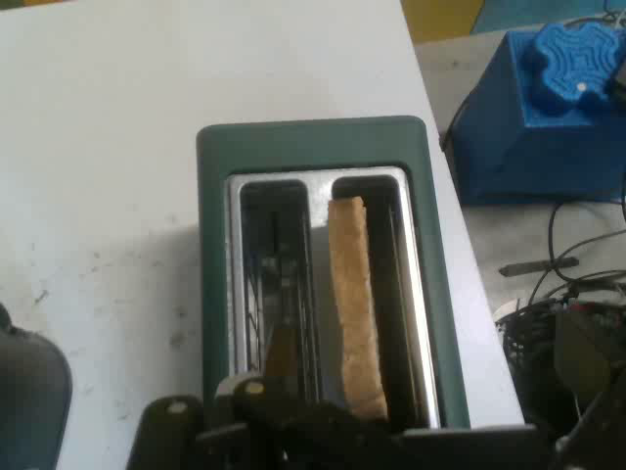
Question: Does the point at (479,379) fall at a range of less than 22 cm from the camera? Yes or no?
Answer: no

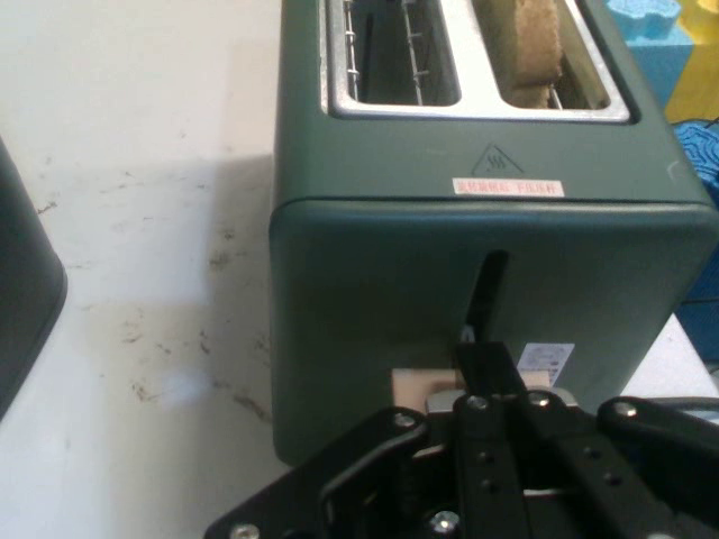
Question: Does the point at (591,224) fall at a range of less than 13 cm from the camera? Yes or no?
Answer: no

